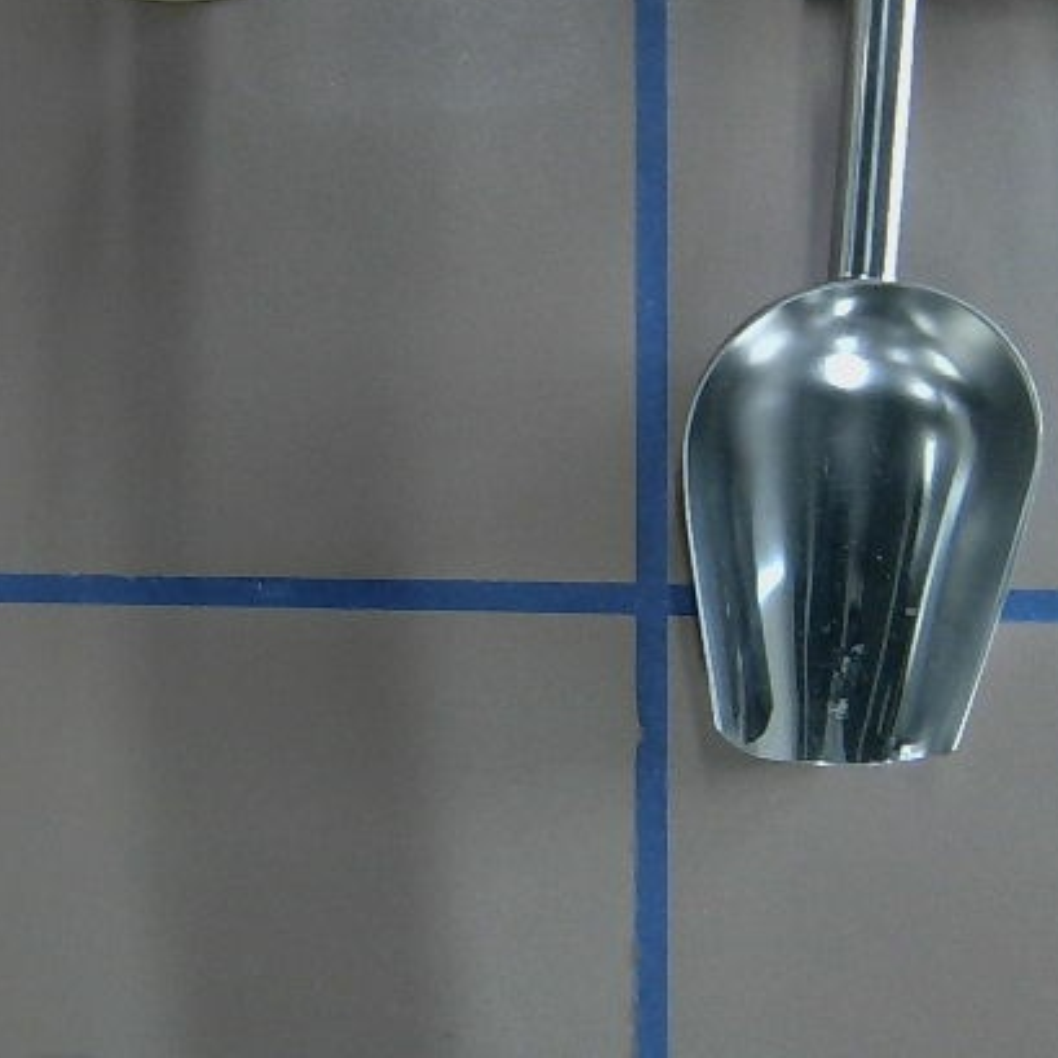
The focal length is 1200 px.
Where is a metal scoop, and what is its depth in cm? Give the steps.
Location: (865, 417)
Opposite edges: (747, 325), (1036, 397)
Apparent size = √((1036 - 747)² + (397 - 325)²) = 298 px
Actual size ≈ 8.0 cm
Depth = focal length · actual size / apparent size = 1200 · 8.0 / 298 = 32.2 cm
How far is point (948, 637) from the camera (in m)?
0.344
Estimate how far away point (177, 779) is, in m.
0.392
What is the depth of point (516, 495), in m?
0.386
